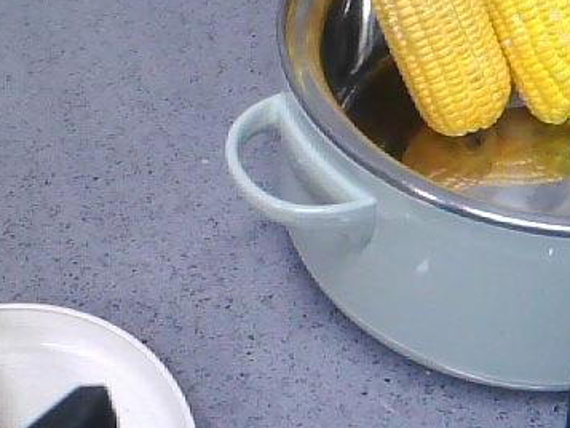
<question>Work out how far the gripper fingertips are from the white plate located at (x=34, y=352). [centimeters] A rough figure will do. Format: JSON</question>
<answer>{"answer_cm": 30}</answer>
